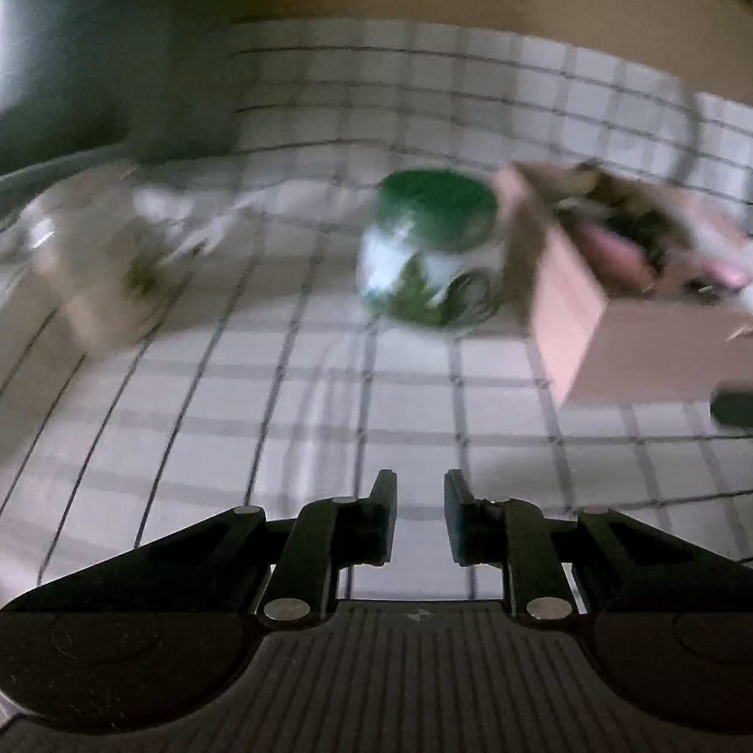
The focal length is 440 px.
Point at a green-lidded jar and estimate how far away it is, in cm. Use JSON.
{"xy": [433, 247], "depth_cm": 19.9}
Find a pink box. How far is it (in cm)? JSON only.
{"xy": [605, 348], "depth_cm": 19.4}
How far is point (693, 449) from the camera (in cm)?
20.9
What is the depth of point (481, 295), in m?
0.22
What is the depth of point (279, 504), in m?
0.17
